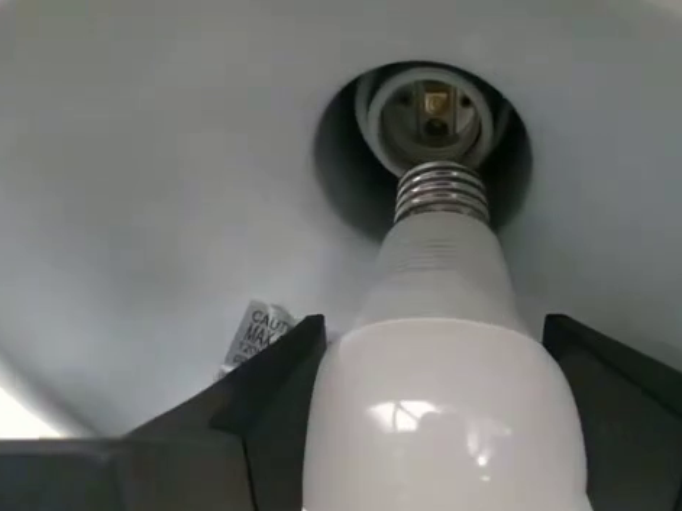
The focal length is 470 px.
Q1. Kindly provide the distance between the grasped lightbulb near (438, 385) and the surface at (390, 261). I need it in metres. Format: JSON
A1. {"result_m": 0.037}

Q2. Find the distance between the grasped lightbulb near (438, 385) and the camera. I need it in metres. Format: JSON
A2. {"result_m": 0.064}

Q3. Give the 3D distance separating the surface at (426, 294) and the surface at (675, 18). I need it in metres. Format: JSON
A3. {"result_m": 0.053}

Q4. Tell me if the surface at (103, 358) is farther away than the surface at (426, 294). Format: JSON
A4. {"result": true}

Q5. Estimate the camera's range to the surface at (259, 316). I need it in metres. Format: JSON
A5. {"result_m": 0.131}

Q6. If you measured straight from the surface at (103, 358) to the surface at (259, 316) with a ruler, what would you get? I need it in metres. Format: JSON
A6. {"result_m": 0.037}

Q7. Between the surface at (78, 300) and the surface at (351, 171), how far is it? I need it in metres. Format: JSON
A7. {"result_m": 0.077}

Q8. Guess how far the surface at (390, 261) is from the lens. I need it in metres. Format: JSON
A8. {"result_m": 0.097}

